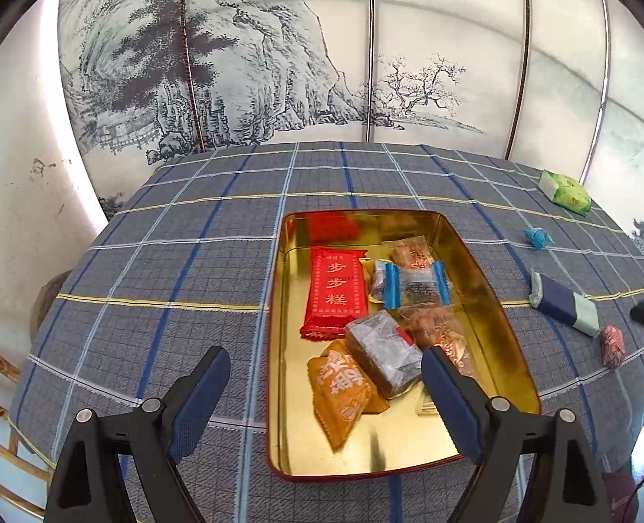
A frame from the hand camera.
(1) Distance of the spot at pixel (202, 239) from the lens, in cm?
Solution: Roughly 32.9 centimetres.
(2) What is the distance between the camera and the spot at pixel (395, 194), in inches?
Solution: Estimated at 16.0 inches.
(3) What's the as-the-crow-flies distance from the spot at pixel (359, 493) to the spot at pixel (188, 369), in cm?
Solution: 16.6 centimetres
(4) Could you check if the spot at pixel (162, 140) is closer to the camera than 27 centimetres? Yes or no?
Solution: No.
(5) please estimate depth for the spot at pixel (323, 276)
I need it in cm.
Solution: Somewhere near 25.3 centimetres.
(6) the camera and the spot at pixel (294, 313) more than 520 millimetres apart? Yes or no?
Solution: No.
